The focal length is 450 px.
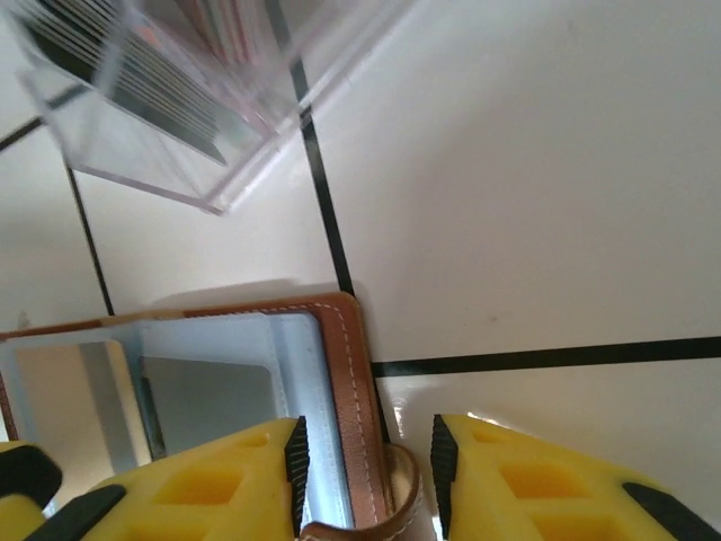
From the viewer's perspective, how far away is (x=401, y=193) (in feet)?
0.330

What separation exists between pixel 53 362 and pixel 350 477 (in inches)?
4.62

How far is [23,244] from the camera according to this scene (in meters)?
0.179

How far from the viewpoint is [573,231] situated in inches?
3.38

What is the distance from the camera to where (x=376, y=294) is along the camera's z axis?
0.108 metres

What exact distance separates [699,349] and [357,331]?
6.8 centimetres

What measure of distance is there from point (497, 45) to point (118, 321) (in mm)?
144

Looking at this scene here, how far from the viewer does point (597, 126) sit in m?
0.081

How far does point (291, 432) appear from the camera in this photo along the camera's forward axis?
0.084 m

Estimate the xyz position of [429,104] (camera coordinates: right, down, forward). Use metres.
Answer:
(0.015, -0.036, 0.094)

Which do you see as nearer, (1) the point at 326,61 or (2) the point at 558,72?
(2) the point at 558,72

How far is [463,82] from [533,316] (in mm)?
50

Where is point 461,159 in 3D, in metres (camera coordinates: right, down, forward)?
(0.021, -0.024, 0.093)

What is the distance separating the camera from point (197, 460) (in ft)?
0.233

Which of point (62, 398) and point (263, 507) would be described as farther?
point (62, 398)

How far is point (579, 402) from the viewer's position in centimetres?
9.2

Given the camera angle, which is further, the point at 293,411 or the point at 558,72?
the point at 293,411
